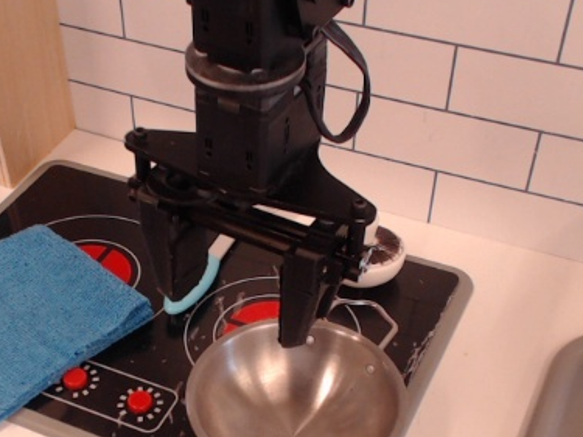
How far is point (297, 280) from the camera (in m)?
0.341
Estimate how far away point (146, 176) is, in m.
0.367
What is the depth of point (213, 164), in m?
0.332
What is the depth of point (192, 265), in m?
0.389
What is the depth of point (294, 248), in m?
0.338
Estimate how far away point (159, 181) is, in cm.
36.0
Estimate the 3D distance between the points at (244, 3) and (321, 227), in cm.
8.4
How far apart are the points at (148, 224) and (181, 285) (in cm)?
3.3
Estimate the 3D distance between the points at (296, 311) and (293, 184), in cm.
4.8
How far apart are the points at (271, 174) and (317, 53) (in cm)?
4.4
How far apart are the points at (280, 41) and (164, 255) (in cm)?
10.5
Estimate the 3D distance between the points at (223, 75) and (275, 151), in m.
0.036
